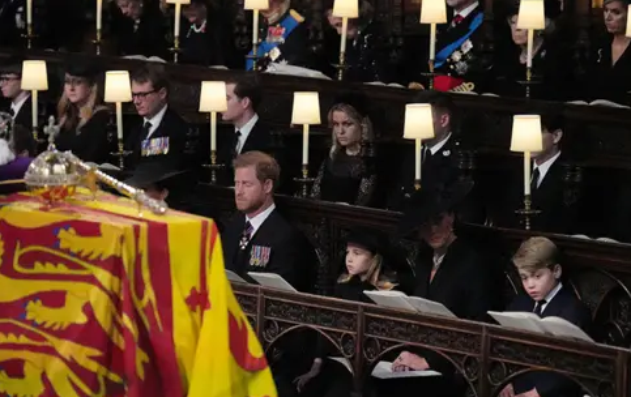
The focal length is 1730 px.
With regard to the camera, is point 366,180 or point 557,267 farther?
point 366,180

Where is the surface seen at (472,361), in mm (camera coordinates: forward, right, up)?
(7319, 666, -691)

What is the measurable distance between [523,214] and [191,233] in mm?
4481

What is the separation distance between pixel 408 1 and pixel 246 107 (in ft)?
13.1

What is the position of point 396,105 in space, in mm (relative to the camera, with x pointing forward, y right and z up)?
(11651, 547, 631)

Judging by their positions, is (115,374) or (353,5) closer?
(115,374)

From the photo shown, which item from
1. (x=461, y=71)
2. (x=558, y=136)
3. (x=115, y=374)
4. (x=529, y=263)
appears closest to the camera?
(x=115, y=374)

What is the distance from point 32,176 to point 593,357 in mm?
2490

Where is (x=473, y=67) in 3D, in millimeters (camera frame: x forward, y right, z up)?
(12320, 1129, 938)

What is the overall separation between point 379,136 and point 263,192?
2417 millimetres

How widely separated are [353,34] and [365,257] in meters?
4.70

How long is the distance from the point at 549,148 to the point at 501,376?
10.6ft

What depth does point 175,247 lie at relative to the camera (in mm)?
5314

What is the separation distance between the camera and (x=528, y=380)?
7855mm

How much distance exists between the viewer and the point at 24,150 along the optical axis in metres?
7.95

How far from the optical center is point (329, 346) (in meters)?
8.47

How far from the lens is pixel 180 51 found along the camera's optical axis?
13.6m

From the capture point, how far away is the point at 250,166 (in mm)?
9292

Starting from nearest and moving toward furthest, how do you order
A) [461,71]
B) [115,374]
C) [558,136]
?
[115,374], [558,136], [461,71]

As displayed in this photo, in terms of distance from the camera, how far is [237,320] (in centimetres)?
556

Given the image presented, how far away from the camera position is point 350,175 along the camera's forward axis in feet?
35.9

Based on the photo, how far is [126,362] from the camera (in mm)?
5292
